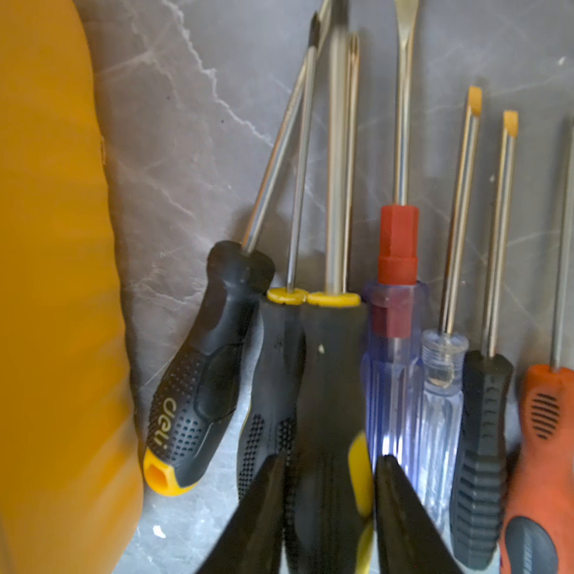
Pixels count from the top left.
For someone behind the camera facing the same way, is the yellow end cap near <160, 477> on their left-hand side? yes
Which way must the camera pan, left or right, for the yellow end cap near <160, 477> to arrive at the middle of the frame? left
